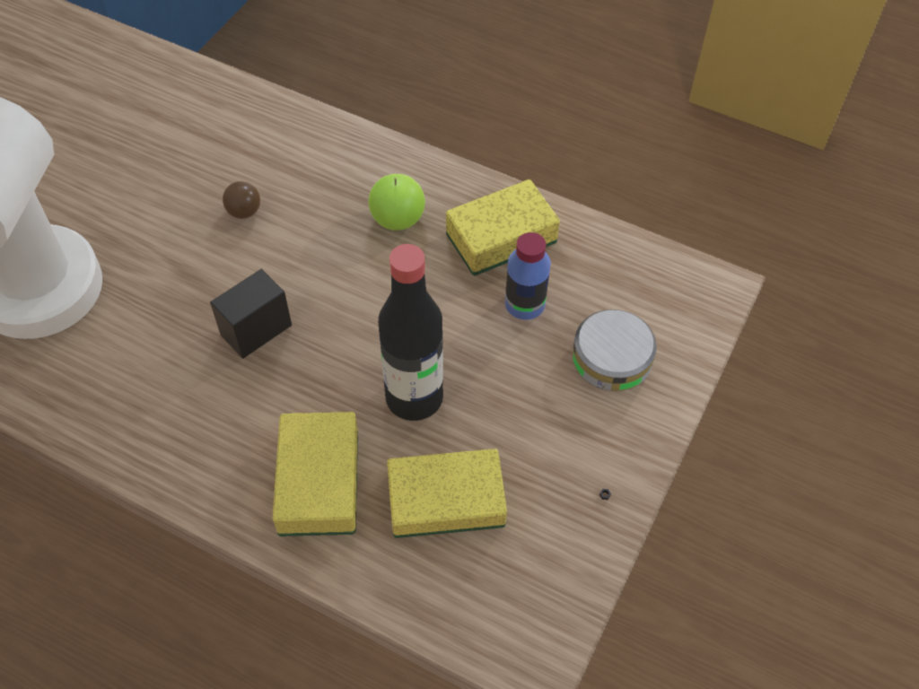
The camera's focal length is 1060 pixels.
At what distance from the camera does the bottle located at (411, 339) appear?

Approximately 96.2 centimeters

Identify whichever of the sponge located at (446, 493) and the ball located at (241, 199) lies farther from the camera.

The ball

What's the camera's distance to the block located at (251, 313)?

Approximately 107.8 centimeters

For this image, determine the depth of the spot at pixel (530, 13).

Approximately 259.4 centimeters

